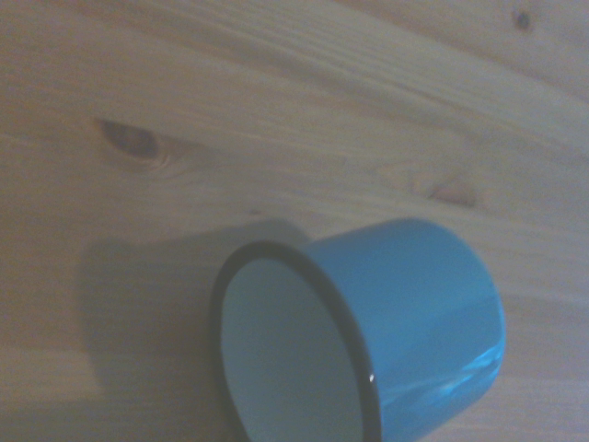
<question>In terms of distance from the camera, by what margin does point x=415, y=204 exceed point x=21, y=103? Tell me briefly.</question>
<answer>Approximately 8.8 cm.</answer>
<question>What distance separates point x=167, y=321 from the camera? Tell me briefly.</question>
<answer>Roughly 22.5 cm.</answer>
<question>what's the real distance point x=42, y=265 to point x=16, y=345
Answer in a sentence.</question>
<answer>I get 3.0 cm.</answer>
